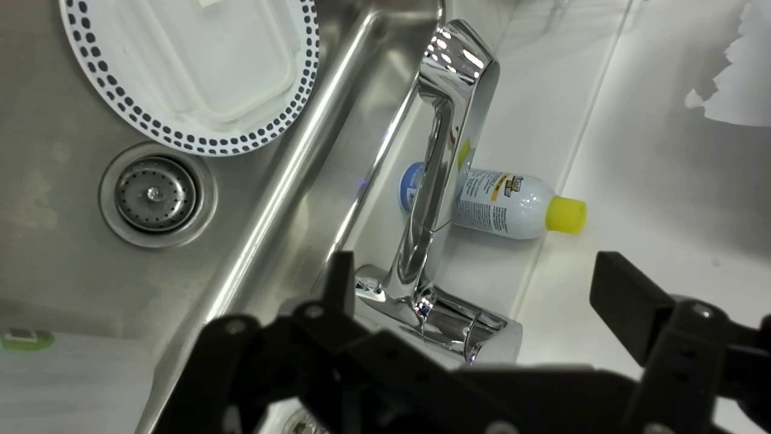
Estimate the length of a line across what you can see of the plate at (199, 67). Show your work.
True size ≈ 24.6 cm
Edge pixels: (88, 78), (315, 78)
Size in the image = 315 - 88 = 227 px
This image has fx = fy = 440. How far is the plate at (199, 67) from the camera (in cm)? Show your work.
Depth = focal length * true size / size in the image = 440 * 24.6 / 227 = 47.7 cm
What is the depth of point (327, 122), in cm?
56.5
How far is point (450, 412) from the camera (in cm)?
7.3
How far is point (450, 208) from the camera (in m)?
0.372
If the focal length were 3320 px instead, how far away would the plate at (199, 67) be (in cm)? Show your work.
Depth = focal length * true size / size in the image = 3320 * 24.6 / 227 = 359.8 cm
